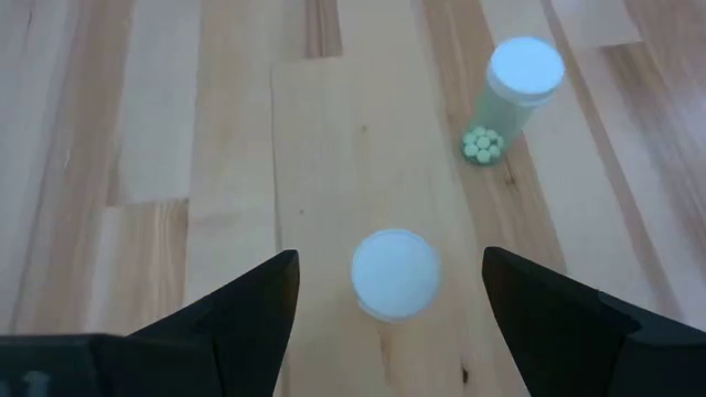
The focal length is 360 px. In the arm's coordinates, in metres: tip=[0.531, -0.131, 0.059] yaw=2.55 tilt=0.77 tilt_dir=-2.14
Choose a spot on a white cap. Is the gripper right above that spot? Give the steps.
White cap: at (395, 269)
Going straight down, the gripper lands at: (389, 264)
Gap right in the image ≈ 0.002 m
Gap up in the image ≈ -0.002 m
Image right, in the arm's axes = (cos(yaw), sin(yaw)) = (cos(2.55), sin(2.55)) = (-0.830, 0.558)
Image up, in the arm's axes = (-sin(yaw), cos(yaw)) = (-0.558, -0.830)
Move = gap right × image right + gap up × image up = 0.002 × (-0.830, 0.558) + (-0.002) × (-0.558, -0.830) = (-0.001, 0.003) m
New position = tip + move = (0.531, -0.131) + (-0.001, 0.003) = (0.530, -0.128) m
Distance to move = √((-0.001)² + 0.003²) = 0.003 m
Lined up (within 0.02 m)? 0.003 < 0.02, so yes
